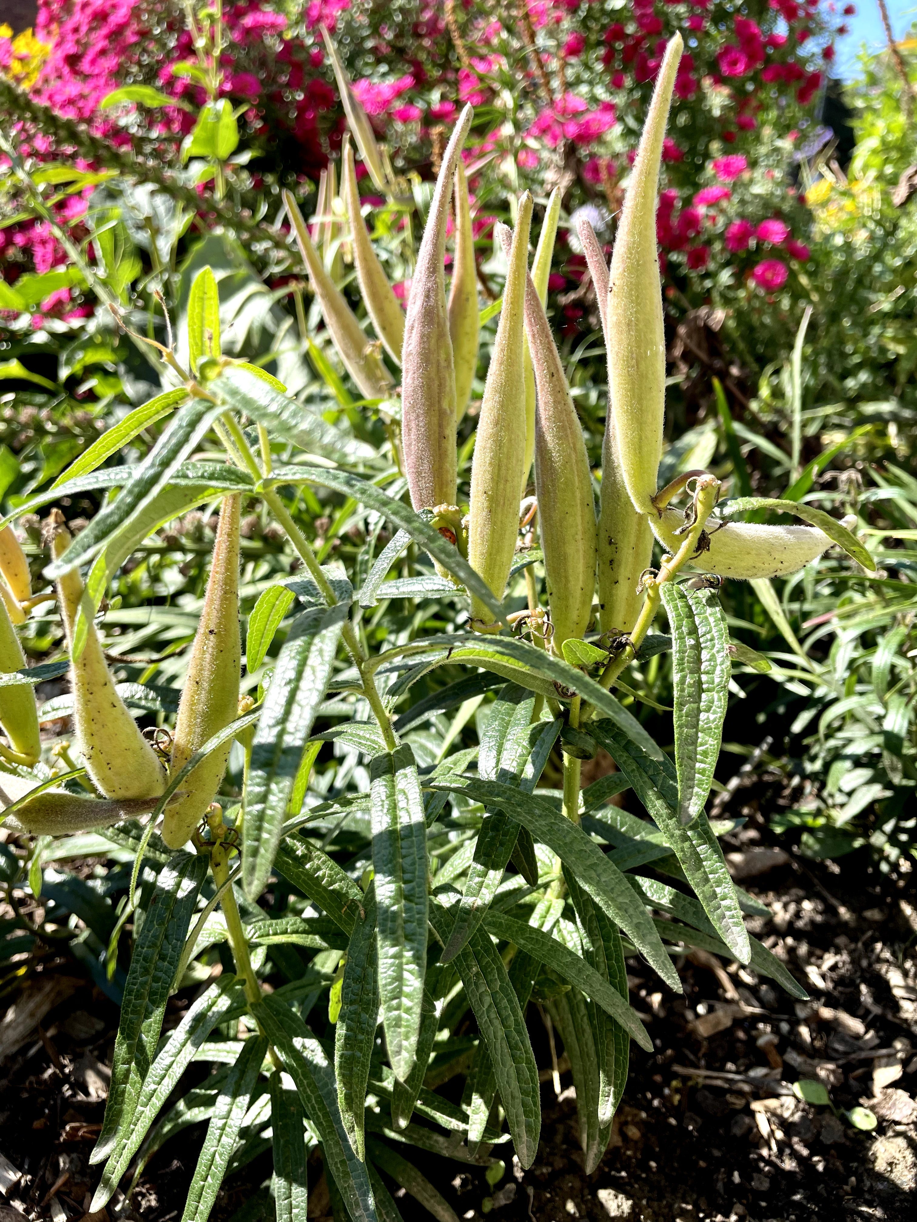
Prompt: open gripper how much for the narrow green leaf near column 399, row 898 (cm)? Tell me briefly.
Response: Roughly 1.1 cm.

Prompt: How much is the width of the green seed pod near column 641, row 306 (cm)? Tell me briefly.
Response: It's about 1.2 cm across.

Prompt: bigger one? the narrow green leaf near column 399, row 898 vs the green seed pod near column 641, row 306
Tell me briefly.
Response: It's the green seed pod.

